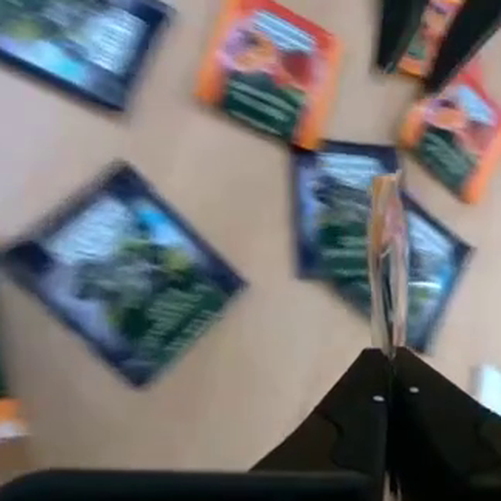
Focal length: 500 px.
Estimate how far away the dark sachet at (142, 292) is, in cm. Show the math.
Physical size ≈ 7.5 cm
Edge pixels: (60, 209), (192, 343)
Apparent size = sqrt((192 - 60)^2 + (343 - 209)^2) = 188 px
Distance = focal length * physical size / apparent size = 500 * 7.5 / 188 = 19.9 cm
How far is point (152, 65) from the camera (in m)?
0.230
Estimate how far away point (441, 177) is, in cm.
29.8
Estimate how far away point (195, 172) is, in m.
0.231
